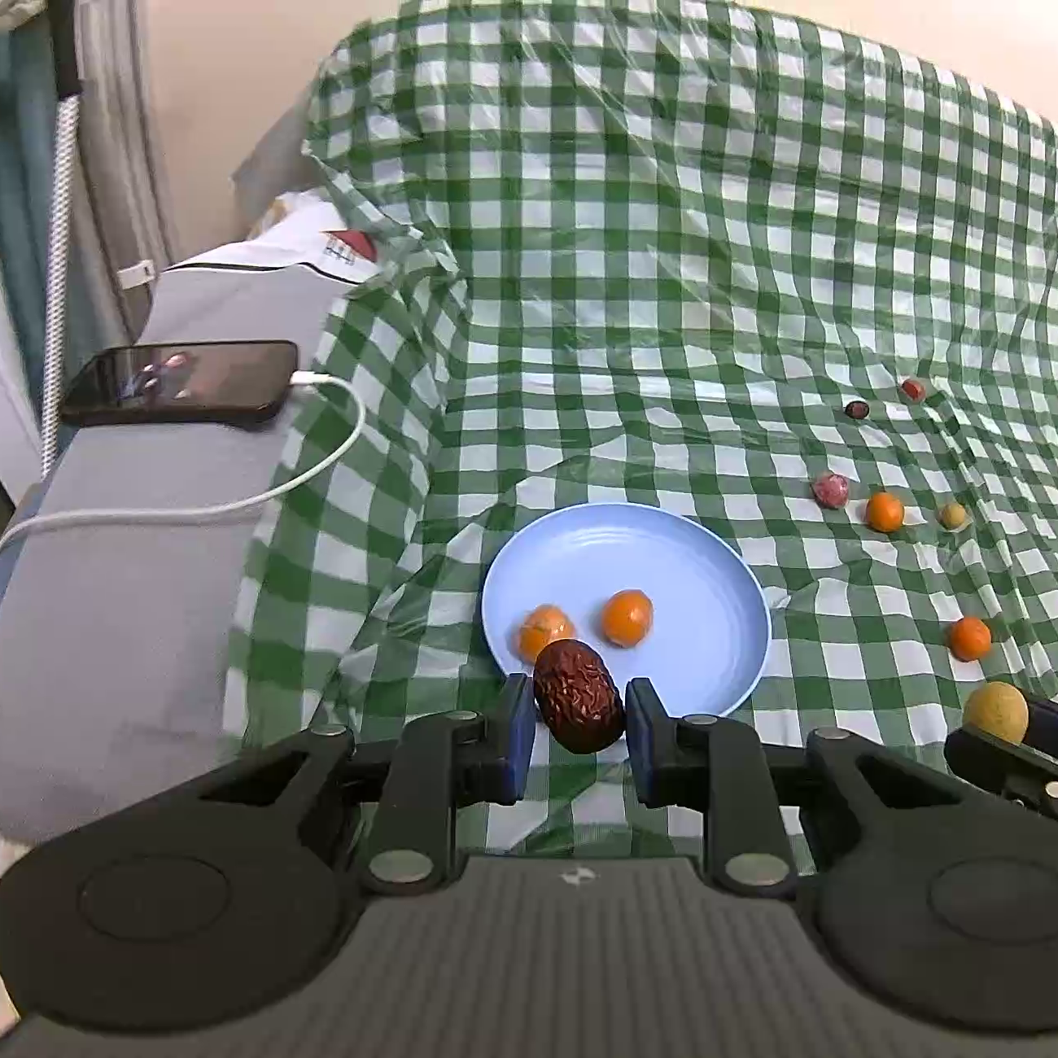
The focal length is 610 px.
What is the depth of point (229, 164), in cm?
70.5
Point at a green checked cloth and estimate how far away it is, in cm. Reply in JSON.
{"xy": [657, 237], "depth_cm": 63.5}
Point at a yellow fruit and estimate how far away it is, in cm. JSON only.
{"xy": [996, 706], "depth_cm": 16.3}
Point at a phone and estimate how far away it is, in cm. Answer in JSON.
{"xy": [236, 383], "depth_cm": 31.4}
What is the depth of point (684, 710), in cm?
37.9
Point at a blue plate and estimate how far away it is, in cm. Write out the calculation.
Location: (702, 652)
Endpoints: (490, 567), (769, 638)
Size in the image = √((769 - 490)² + (638 - 567)²) = 288 px
Physical size ≈ 20.3 cm
Distance = focal length · physical size / size in the image = 610 · 20.3 / 288 = 43.0 cm
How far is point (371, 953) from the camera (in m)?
0.04
